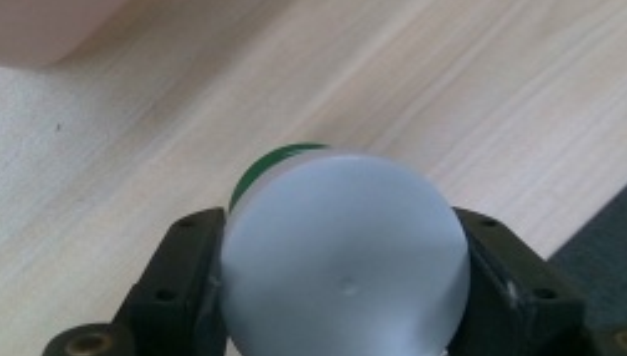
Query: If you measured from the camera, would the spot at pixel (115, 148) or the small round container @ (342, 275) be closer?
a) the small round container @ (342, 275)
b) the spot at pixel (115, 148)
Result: a
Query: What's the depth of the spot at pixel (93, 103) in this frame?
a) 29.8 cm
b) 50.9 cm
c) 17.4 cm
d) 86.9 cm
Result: c
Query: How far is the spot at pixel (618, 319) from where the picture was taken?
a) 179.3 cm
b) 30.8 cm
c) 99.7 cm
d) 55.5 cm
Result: b
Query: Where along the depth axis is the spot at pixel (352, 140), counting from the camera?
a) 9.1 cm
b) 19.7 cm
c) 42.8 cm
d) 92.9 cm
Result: b
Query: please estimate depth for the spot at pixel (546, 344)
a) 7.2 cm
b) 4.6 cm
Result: a
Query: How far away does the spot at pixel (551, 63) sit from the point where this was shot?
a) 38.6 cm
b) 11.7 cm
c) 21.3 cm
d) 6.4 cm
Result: c
